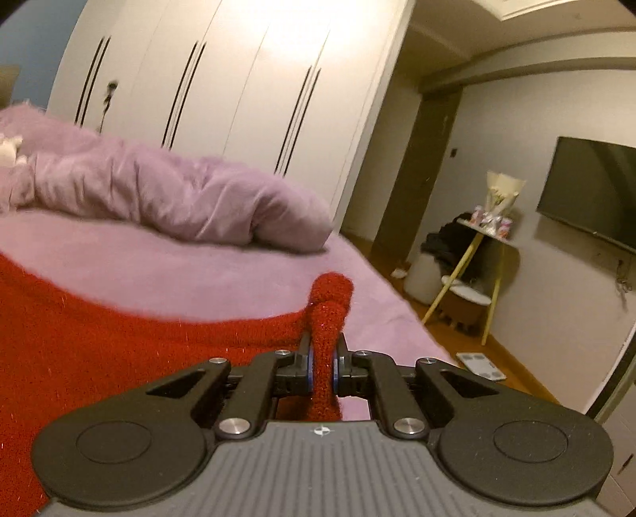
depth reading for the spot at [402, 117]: 11 feet
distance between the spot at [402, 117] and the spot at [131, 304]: 13 feet
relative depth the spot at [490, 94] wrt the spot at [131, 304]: 6 feet
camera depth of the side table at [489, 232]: 5 feet
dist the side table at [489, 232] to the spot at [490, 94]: 5 feet
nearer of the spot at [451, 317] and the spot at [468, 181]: The spot at [451, 317]
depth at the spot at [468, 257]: 6 feet
